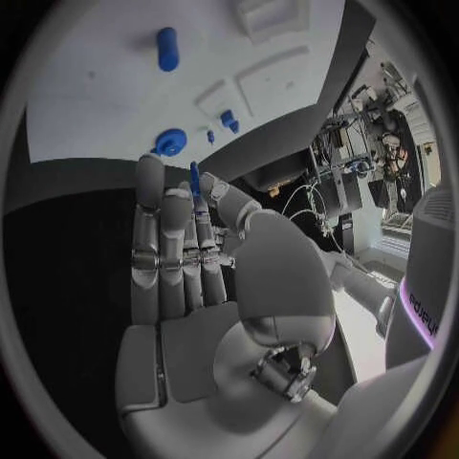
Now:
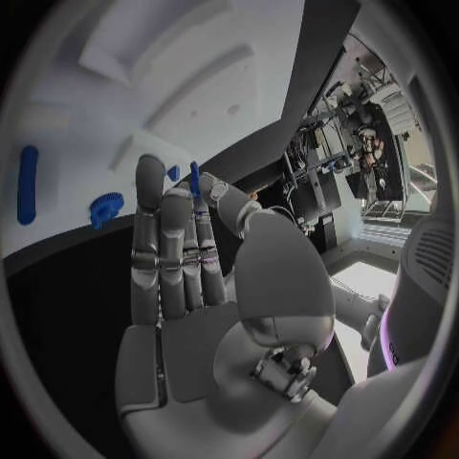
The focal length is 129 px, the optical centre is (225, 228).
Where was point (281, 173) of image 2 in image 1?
[305, 168]
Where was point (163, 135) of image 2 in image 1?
[241, 88]
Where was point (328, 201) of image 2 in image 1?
[350, 201]
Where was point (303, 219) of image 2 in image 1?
[324, 215]
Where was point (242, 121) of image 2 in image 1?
[290, 98]
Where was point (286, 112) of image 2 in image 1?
[322, 98]
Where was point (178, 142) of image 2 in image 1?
[245, 100]
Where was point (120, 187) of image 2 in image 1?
[187, 126]
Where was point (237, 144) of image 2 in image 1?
[280, 119]
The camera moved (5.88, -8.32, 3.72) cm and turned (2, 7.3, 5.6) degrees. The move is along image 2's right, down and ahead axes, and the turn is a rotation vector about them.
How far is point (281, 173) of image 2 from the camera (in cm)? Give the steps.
In image 1: (305, 168)
Lens distortion: too large to triangulate
Estimated depth ~ 133.9 cm
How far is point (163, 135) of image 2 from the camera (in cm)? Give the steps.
In image 1: (241, 88)
Lens distortion: too large to triangulate
Estimated depth ~ 12.5 cm
